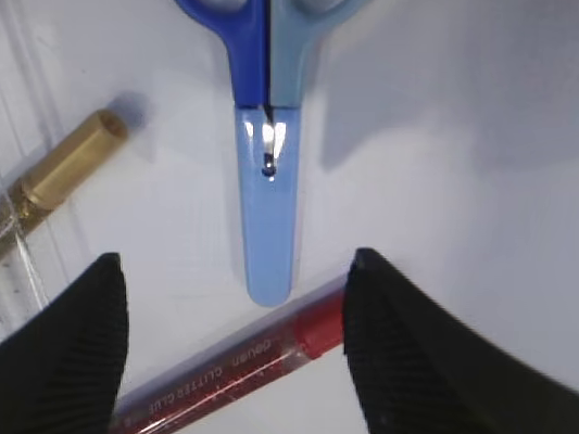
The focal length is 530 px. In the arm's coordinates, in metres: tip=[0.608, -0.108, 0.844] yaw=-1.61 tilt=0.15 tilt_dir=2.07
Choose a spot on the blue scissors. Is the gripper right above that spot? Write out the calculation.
Blue scissors: at (268, 36)
Going straight down, the gripper lands at: (247, 179)
Gap right in the image ≈ 0.004 m
Gap up in the image ≈ 0.041 m
Image right, in the arm's axes = (cos(yaw), sin(yaw)) = (cos(-1.61), sin(-1.61)) = (-0.039, -0.999)
Image up, in the arm's axes = (-sin(yaw), cos(yaw)) = (0.999, -0.039)
Move = gap right * image right + gap up * image up = 0.004 * (-0.039, -0.999) + 0.041 * (0.999, -0.039) = (0.041, -0.006) m
Target = tip + move = (0.608, -0.108) + (0.041, -0.006) = (0.649, -0.114) m
Length of the move = sqrt(0.041^2 + (-0.006)^2) = 0.041 m
Lined up (within 0.02 m)? 0.041 >= 0.02, so no
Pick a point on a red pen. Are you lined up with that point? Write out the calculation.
Red pen: at (287, 345)
Going straight down, the gripper lands at: (247, 179)
Gap right in the image ≈ 0.014 m
Gap up in the image ≈ -0.056 m
Image right, in the arm's axes = (cos(yaw), sin(yaw)) = (cos(-1.61), sin(-1.61)) = (-0.039, -0.999)
Image up, in the arm's axes = (-sin(yaw), cos(yaw)) = (0.999, -0.039)
Move = gap right * image right + gap up * image up = 0.014 * (-0.039, -0.999) + (-0.056) * (0.999, -0.039) = (-0.056, -0.012) m
Target = tip + move = (0.608, -0.108) + (-0.056, -0.012) = (0.552, -0.120) m
Length of the move = sqrt((-0.056)^2 + (-0.012)^2) = 0.057 m
Lined up (within 0.02 m)? 0.057 >= 0.02, so no
